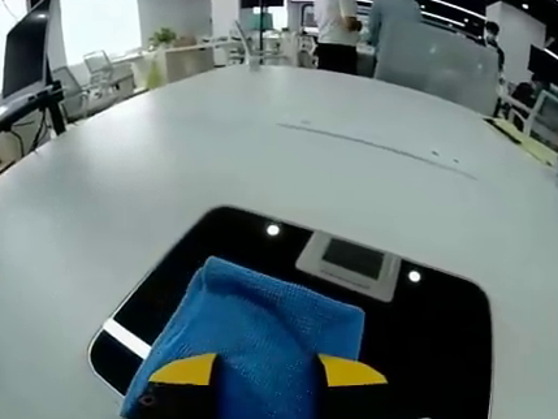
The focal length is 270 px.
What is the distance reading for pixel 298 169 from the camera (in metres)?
0.28

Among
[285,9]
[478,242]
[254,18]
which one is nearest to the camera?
[478,242]

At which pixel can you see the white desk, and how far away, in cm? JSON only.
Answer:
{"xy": [83, 190], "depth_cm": 25.4}

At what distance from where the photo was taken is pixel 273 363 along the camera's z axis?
10.1 cm

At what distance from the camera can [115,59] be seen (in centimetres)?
334.1

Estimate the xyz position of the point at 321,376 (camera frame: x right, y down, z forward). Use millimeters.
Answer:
(18, 64, 91)

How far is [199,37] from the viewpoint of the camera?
3656 millimetres

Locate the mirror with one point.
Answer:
(435, 333)

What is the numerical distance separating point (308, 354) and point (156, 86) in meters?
4.02

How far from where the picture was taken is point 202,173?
27.6 centimetres

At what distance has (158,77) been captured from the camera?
10.442 feet

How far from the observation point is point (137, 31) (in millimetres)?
3764

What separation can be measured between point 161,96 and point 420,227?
60.3cm

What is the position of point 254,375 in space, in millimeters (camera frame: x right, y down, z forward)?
(-9, 68, 97)

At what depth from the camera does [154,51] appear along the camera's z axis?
303.4cm

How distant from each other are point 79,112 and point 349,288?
2.79 metres

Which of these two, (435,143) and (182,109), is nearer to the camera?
(435,143)

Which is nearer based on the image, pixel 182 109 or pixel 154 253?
pixel 154 253

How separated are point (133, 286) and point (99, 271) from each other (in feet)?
0.12
